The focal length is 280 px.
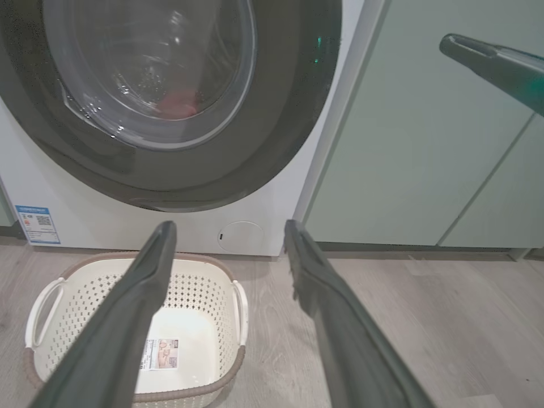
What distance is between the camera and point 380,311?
72.8cm

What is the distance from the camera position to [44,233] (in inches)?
23.00

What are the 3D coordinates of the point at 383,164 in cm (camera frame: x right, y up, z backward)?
(23.8, 8.7, -62.8)

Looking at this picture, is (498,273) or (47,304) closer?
(47,304)

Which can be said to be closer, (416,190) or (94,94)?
(94,94)

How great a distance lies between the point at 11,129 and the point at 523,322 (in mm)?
1282

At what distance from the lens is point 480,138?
25.09 inches

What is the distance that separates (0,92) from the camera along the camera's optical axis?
0.361 metres

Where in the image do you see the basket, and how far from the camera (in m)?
(201, 288), 0.561 m

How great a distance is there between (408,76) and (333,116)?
141mm

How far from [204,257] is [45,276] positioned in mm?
412

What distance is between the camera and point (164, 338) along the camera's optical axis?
532 mm

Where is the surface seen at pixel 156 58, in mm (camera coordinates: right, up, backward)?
(-192, 242, -434)

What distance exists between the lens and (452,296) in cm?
83.8

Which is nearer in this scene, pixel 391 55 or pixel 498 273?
pixel 391 55

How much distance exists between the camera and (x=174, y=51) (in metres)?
0.431

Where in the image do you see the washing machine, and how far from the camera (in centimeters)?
(105, 226), 60.1 centimeters

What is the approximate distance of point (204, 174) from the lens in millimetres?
509

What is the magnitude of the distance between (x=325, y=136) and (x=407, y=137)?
0.172 metres
